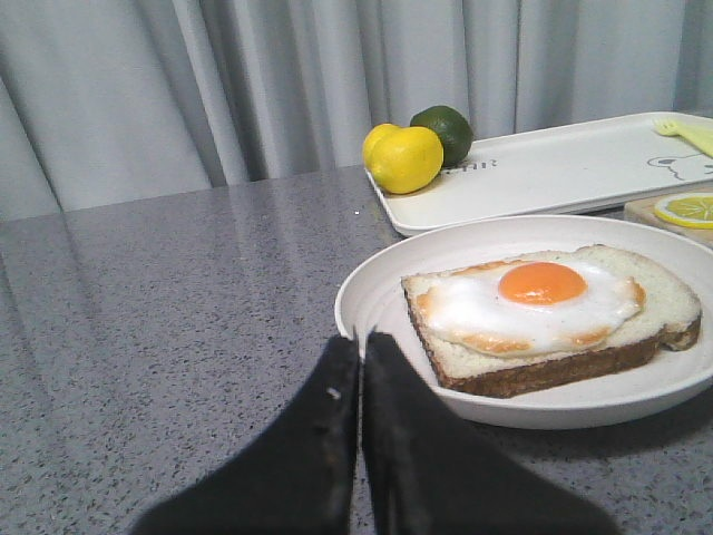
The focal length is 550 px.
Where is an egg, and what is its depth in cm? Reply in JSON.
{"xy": [536, 304], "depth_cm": 26.5}
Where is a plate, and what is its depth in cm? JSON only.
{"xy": [368, 293], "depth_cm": 32.6}
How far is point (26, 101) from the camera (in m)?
0.637
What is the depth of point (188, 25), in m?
0.628
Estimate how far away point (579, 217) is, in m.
0.352
